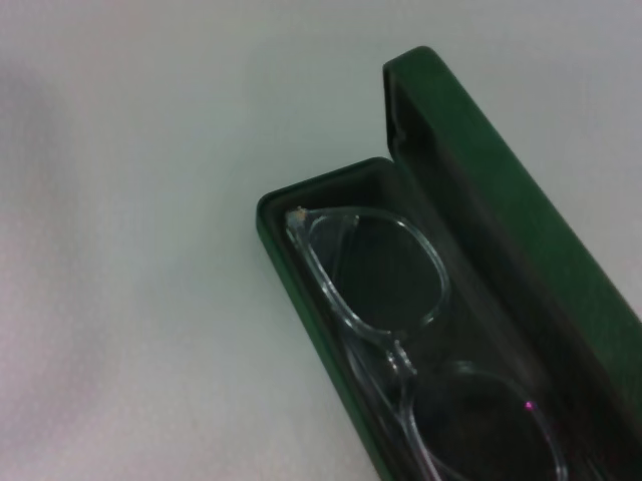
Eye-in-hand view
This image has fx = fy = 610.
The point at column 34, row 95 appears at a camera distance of 28.0 cm.
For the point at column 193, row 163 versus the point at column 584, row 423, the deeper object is the point at column 193, row 163.
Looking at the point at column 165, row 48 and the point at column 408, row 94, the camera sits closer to the point at column 408, row 94.
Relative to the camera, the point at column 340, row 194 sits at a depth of 25.6 cm.
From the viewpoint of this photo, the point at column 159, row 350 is 22.9 cm away.
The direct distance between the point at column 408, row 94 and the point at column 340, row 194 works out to 6.1 cm.
